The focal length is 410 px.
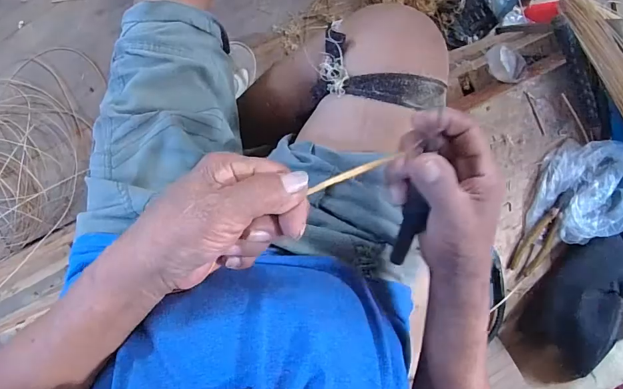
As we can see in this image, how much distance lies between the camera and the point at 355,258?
0.361 m

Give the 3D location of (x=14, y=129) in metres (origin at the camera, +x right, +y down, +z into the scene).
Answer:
(-0.556, -0.134, 0.624)

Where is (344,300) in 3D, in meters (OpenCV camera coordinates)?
(0.028, 0.080, 0.310)

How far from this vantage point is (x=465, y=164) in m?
0.258

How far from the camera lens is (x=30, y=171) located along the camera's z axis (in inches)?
25.61

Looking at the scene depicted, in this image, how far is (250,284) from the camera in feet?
0.920

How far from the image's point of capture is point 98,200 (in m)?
0.366

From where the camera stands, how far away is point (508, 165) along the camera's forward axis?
20.87 inches

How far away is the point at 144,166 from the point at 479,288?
1.002 ft

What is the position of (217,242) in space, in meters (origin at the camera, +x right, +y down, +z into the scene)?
(-0.052, 0.027, 0.222)

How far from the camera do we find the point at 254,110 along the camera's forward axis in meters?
0.480

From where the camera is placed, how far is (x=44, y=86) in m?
0.625

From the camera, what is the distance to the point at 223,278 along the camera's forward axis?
28.0 cm
